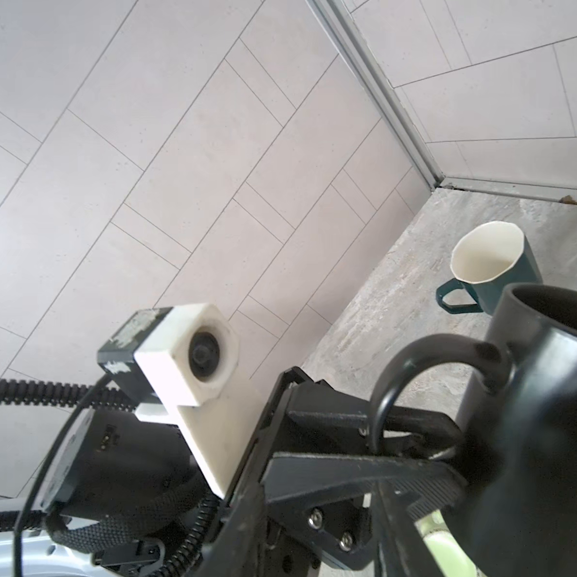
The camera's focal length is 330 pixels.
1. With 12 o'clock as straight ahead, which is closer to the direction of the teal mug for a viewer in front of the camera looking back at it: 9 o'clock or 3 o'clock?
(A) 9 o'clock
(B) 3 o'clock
A
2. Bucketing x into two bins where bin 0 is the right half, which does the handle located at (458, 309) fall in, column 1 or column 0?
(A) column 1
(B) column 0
B
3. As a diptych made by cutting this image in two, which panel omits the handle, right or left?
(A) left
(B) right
A
